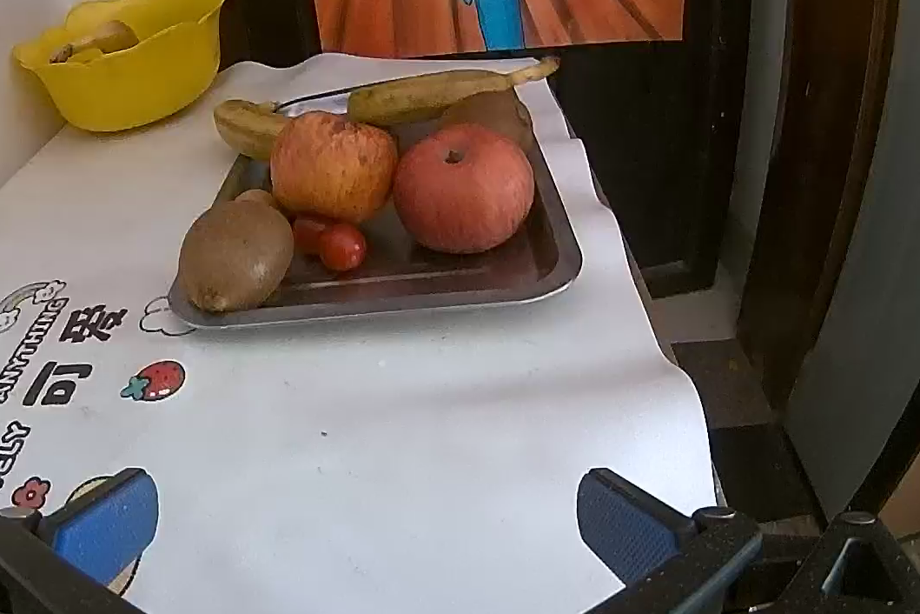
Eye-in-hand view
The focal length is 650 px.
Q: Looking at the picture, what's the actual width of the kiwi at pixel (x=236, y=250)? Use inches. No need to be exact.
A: It's about 2 inches across.
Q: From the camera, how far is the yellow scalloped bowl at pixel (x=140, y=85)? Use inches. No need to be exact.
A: I'd estimate 21 inches.
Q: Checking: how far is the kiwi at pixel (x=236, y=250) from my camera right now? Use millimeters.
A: I'd say 304 millimeters.
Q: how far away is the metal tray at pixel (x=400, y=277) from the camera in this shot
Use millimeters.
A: Approximately 330 millimeters.
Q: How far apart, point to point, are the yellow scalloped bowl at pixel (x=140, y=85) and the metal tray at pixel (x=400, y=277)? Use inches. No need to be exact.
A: My estimate is 13 inches.
